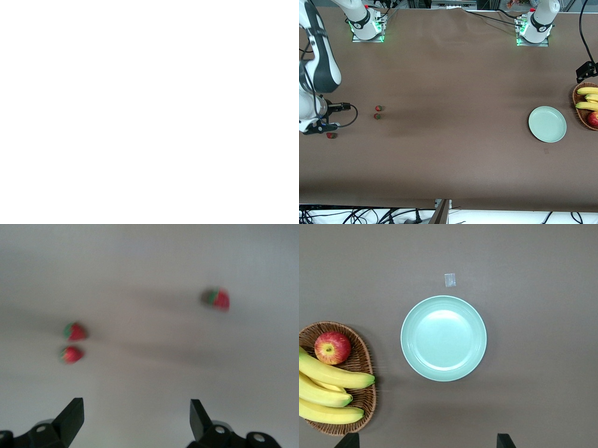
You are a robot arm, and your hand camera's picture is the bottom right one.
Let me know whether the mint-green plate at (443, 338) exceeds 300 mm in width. Nope
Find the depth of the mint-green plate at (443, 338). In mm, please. 552 mm
